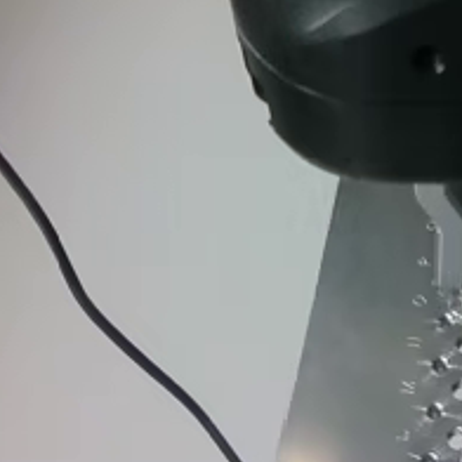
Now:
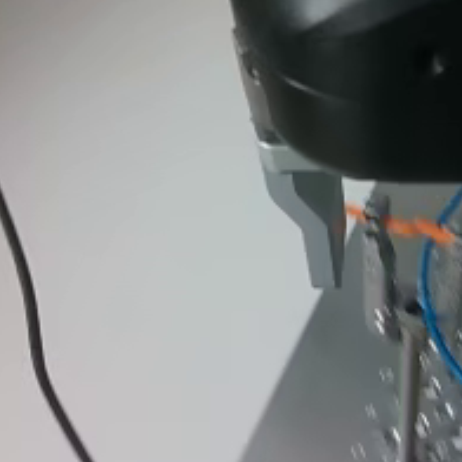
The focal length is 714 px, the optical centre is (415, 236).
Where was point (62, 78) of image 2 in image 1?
[15, 19]
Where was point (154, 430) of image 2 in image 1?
[217, 335]
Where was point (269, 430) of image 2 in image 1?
[330, 307]
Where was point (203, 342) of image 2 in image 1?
[240, 242]
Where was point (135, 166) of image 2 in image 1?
[117, 87]
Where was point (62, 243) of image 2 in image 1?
[70, 183]
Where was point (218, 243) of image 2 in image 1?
[224, 143]
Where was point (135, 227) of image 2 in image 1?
[137, 148]
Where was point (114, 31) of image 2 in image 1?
out of view
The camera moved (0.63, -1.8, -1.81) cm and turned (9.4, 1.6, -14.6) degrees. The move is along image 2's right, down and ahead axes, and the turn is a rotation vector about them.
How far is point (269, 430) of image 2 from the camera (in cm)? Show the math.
Same point in image 1: (330, 307)
Lens distortion: small
Corrected for the turn = (330, 307) rotated by (-9.4, -1.6, 14.6) degrees = (276, 400)
Disparity in y = 400 - 430 = -30 px
Pixels from centre = 400 - 236 = 164 px
Depth = (focal length × move down - pixels from centre × move ahead) / disparity = (714 × (-1.8) - 164 × (-1.81)) / (-30) = (-1285.2 - (-296.84)) / (-30) = -988.36 / (-30) = 32.9 cm
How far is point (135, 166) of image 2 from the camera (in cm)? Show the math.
Same point in image 1: (117, 87)
Lens distortion: small
Corrected for the turn = (117, 87) rotated by (-9.4, -1.6, 14.6) degrees = (134, 133)
Disparity in y = 133 - 166 = -33 px
Pixels from centre = 133 - 236 = -103 px
Depth = (focal length × move down - pixels from centre × move ahead) / disparity = (714 × (-1.8) - (-103) × (-1.81)) / (-33) = (-1285.2 - 186.43) / (-33) = -1471.63 / (-33) = 44.6 cm
